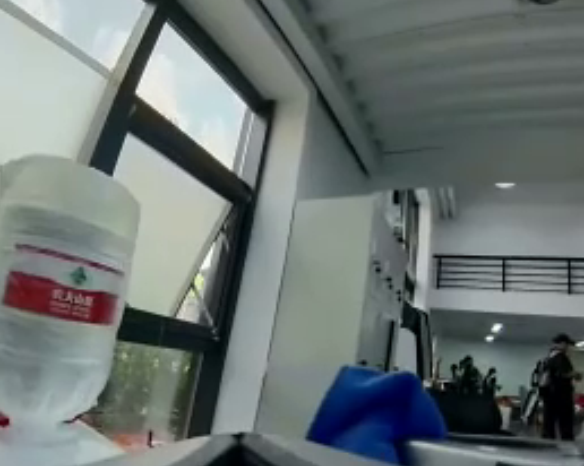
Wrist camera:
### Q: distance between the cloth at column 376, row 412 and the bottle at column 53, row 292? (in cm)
about 46.9 centimetres

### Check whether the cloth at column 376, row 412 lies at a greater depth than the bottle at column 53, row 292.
no

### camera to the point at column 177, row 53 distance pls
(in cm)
about 156.8 centimetres

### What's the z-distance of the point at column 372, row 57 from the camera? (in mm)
about 2087 millimetres

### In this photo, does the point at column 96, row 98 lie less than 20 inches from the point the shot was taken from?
no

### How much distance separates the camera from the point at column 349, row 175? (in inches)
about 103.4 inches

